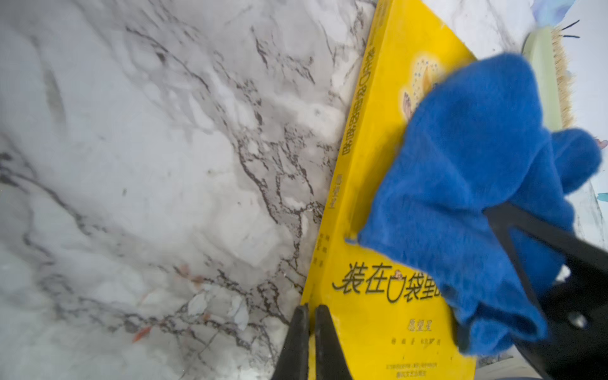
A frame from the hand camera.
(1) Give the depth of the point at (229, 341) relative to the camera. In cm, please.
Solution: It's roughly 9 centimeters from the lens.
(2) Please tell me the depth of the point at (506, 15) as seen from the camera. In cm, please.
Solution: It's about 21 centimeters away.
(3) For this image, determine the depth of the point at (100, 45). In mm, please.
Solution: Maybe 71 millimeters.
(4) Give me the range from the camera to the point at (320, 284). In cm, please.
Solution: Looks like 9 centimeters.
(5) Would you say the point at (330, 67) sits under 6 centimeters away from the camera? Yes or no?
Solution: no
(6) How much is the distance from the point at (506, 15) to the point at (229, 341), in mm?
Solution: It comes to 337 millimeters.
